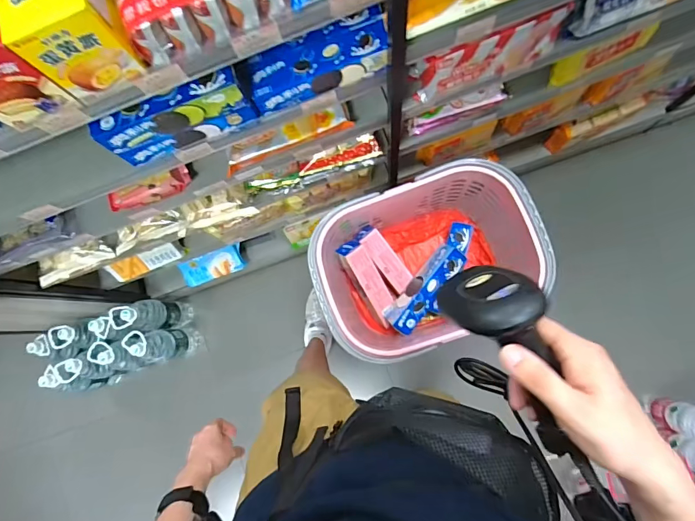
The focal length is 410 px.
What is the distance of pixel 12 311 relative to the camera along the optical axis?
1.124 meters

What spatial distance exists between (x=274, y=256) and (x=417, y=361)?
1.960ft

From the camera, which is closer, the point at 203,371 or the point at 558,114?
the point at 558,114

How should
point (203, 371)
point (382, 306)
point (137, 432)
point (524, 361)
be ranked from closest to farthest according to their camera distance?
point (524, 361), point (382, 306), point (203, 371), point (137, 432)

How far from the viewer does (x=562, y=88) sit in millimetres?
937

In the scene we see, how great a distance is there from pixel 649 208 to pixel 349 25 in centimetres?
151.6

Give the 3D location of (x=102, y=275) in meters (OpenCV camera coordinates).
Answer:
(-0.697, 0.044, 1.149)

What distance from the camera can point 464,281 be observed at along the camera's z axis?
1.210 ft

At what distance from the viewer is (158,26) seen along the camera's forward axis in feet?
1.390

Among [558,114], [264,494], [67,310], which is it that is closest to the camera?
[264,494]

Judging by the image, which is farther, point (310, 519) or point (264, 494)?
point (264, 494)

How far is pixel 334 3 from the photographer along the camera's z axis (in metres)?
0.463

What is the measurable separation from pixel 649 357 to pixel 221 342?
1.711 metres

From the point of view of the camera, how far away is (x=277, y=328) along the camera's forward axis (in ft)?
5.108

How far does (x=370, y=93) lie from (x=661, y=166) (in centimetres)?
130.6

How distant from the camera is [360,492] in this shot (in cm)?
37.6

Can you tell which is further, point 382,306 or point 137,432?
point 137,432

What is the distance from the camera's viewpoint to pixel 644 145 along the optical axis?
1481 millimetres

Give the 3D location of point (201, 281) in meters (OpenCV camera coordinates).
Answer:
(-0.486, 0.072, 1.354)

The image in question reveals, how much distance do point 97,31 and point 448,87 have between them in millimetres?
557

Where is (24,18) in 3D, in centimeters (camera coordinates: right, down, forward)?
(-29.9, -22.4, 37.8)

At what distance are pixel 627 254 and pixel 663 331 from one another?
32.8cm

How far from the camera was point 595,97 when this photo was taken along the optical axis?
1.098m
